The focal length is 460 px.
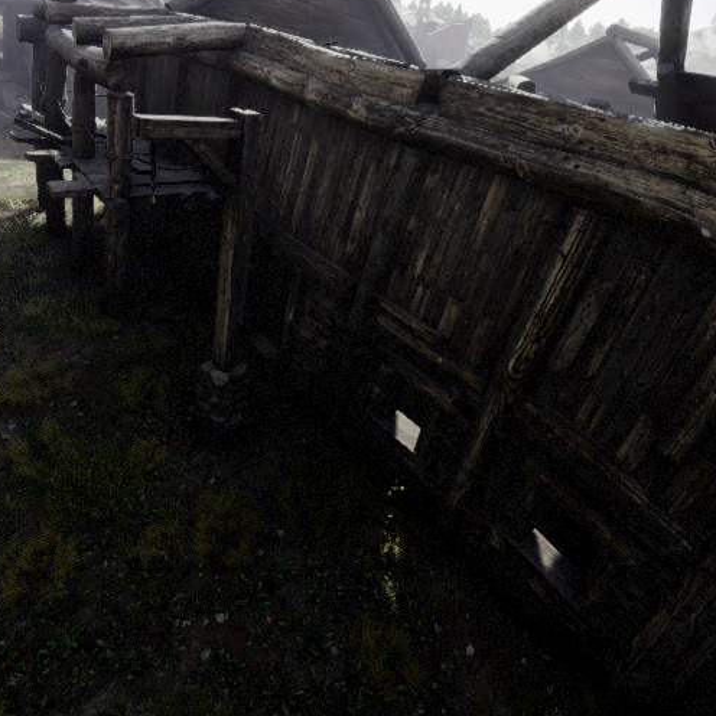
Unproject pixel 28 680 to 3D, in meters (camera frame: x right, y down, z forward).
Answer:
(-3.12, 3.01, 4.37)

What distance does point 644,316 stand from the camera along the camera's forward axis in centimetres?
448

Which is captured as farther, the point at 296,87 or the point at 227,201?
the point at 296,87

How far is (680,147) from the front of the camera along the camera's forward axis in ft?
13.2

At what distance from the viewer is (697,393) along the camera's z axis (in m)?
4.27

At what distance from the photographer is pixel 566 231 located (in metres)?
4.70

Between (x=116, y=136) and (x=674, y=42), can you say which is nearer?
(x=116, y=136)

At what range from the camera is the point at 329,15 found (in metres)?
13.4

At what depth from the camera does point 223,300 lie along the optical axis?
6.27 m

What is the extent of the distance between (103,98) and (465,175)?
22851mm

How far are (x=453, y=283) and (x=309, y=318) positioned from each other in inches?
119

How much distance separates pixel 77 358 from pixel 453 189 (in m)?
7.16

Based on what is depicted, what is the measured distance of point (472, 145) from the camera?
5.22 m

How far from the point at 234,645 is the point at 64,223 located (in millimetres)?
11850

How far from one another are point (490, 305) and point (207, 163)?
144 inches

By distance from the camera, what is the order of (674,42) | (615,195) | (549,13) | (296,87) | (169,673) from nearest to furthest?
(615,195), (169,673), (549,13), (296,87), (674,42)

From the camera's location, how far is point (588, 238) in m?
4.59

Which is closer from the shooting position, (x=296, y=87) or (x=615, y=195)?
(x=615, y=195)

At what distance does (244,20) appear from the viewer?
39.2 feet

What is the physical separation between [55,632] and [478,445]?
16.5ft

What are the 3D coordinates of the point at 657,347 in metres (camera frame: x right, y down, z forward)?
(2.76, -0.13, 4.49)

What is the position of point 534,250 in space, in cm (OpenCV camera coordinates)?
(190, -119, 508)

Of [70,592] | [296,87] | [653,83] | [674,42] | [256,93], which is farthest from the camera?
[653,83]
